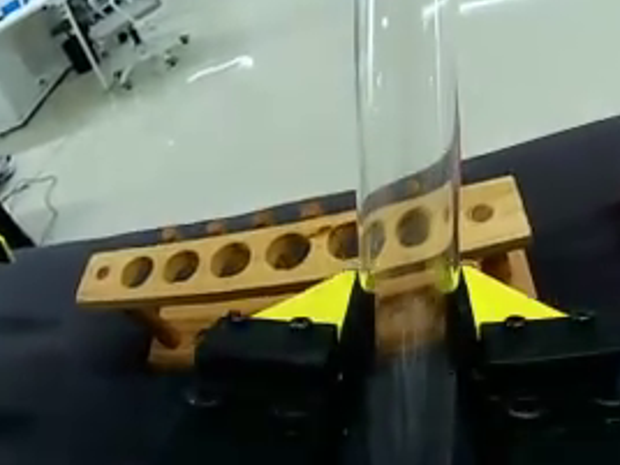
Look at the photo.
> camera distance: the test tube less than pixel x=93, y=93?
yes
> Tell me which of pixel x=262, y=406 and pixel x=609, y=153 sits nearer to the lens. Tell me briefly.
Pixel x=262, y=406, it seems.
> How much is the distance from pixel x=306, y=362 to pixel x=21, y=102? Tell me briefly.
I get 155.2 inches.
